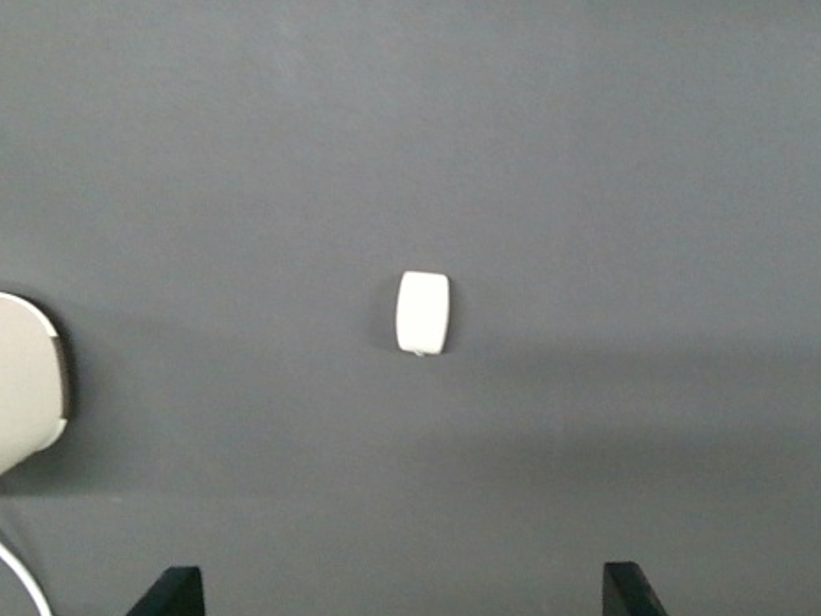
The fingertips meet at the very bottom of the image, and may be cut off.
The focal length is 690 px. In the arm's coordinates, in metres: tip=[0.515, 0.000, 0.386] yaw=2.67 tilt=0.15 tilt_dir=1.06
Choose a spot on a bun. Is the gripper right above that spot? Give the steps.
Bun: at (423, 314)
Going straight down, the gripper lands at: (438, 320)
Error right in the image ≈ -0.010 m
Error up in the image ≈ 0.005 m
Image right, in the arm's axes = (cos(yaw), sin(yaw)) = (cos(2.67), sin(2.67)) = (-0.891, 0.454)
Image up, in the arm's axes = (-sin(yaw), cos(yaw)) = (-0.454, -0.891)
Move = error right × image right + error up × image up = -0.010 × (-0.891, 0.454) + 0.005 × (-0.454, -0.891) = (0.007, -0.009) m
Goal = tip + move = (0.515, 0.000) + (0.007, -0.009) = (0.522, -0.009) m
Distance to move = √(0.007² + (-0.009)²) = 0.011 m
Lined up (within 0.02 m)? 0.011 < 0.02, so yes
